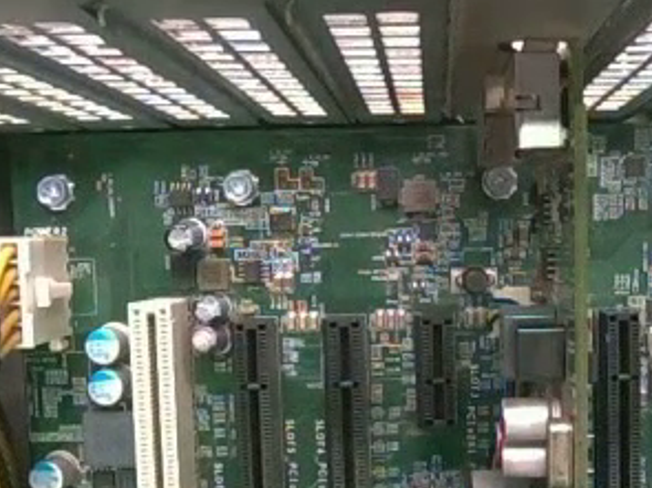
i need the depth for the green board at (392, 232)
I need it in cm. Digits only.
20.1
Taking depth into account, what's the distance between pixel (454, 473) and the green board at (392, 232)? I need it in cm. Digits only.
5.8
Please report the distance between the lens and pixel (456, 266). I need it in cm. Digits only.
19.8
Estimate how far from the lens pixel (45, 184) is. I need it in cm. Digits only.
21.0
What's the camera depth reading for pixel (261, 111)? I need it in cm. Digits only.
18.2
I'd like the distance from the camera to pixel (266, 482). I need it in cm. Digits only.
20.1
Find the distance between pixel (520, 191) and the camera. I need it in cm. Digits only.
19.7
